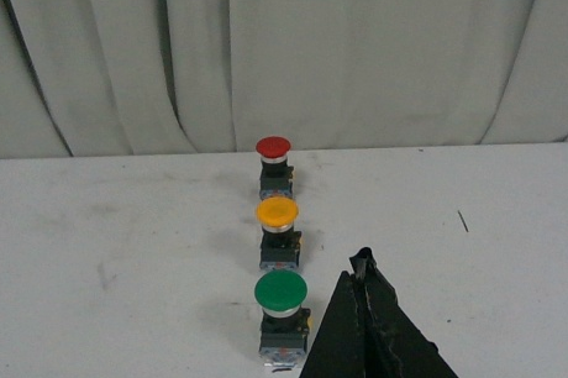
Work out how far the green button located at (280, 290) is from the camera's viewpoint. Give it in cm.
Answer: 35.2 cm, roughly.
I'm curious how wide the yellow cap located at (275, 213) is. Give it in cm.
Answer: It's about 3.5 cm across.
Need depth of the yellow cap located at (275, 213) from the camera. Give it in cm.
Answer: 42.8 cm from the camera.
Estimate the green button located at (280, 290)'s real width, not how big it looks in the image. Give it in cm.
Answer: I'd estimate 3.7 cm.
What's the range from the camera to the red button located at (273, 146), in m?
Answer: About 0.531 m from the camera.
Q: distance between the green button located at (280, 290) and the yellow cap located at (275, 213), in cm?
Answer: My estimate is 9.1 cm.
